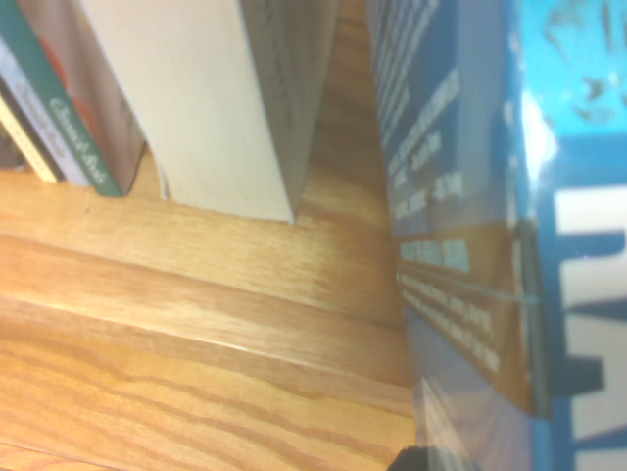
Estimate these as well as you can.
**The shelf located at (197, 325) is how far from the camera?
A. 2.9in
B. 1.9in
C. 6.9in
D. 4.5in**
C.

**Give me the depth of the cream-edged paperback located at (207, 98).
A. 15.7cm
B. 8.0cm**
A.

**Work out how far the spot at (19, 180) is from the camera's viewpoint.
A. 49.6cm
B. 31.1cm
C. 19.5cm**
C.

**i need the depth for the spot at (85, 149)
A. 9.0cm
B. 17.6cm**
B.

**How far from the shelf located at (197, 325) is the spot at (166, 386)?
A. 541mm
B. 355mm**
B.

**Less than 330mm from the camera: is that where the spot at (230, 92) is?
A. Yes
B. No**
A.

